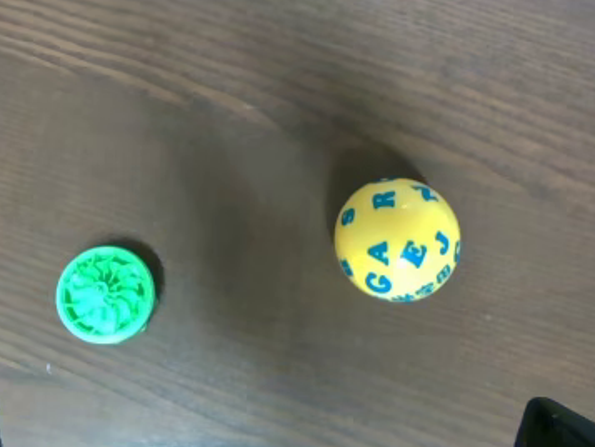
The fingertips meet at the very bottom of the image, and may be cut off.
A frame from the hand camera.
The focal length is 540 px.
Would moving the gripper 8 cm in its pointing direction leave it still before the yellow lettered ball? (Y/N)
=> Y
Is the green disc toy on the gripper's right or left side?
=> left
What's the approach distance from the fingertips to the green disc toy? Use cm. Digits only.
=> 17.1
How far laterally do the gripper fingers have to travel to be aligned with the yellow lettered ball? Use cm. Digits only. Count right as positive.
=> 7.2
